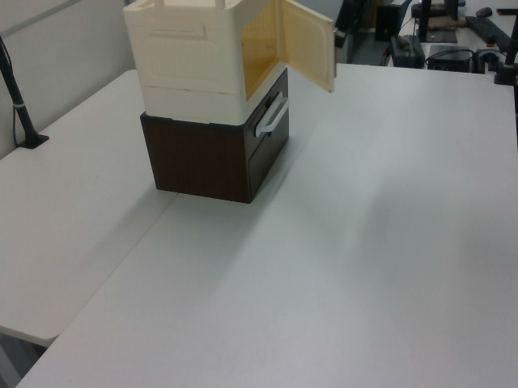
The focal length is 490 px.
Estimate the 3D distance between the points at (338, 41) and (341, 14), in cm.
6.2
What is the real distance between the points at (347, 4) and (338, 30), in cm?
5.9
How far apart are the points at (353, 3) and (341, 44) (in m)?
0.094
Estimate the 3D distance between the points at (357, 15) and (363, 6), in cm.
2.1
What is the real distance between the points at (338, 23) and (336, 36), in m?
0.044
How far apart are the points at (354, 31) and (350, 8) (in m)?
0.139
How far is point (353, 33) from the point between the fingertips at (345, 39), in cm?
4.3
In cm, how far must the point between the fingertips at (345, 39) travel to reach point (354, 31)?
4.4
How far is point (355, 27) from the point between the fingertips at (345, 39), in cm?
4.6
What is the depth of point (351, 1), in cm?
94.9
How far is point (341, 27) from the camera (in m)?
0.979
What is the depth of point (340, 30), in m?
0.999
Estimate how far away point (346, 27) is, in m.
0.973
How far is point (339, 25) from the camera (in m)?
0.978
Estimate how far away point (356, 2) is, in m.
0.947
